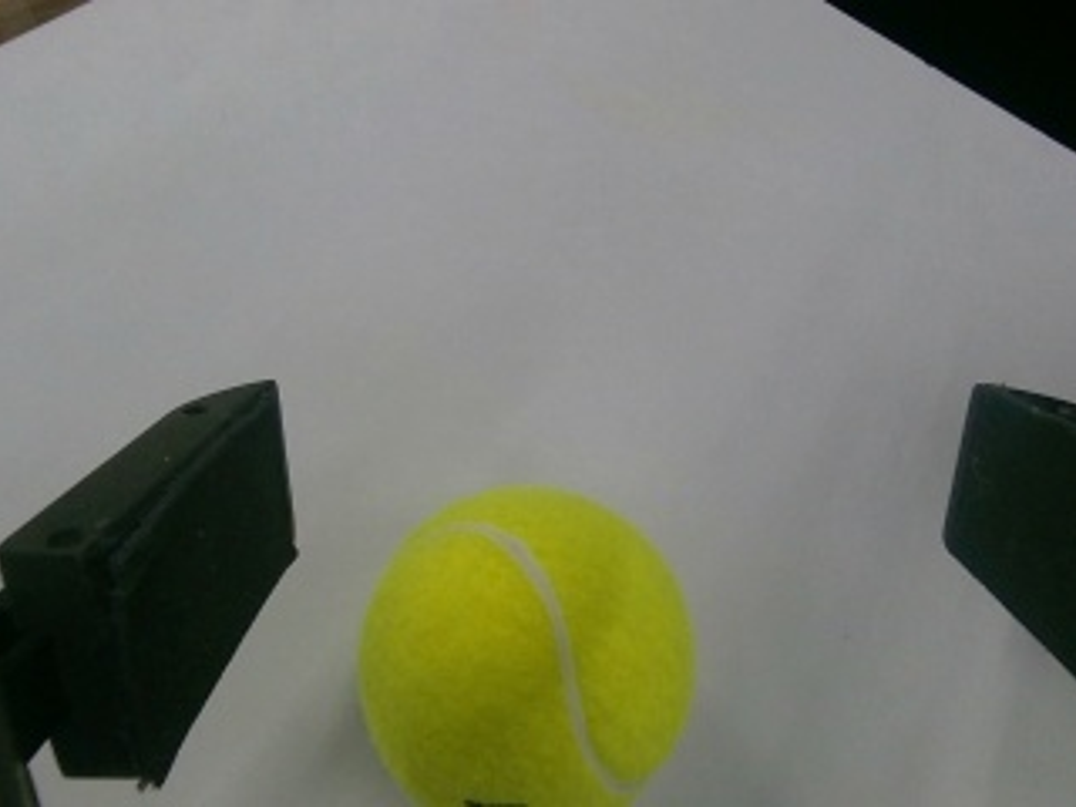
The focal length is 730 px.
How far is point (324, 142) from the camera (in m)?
0.236
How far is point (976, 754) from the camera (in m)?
0.196
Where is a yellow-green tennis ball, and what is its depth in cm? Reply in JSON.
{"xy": [529, 647], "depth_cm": 11.9}
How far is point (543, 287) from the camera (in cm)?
23.2
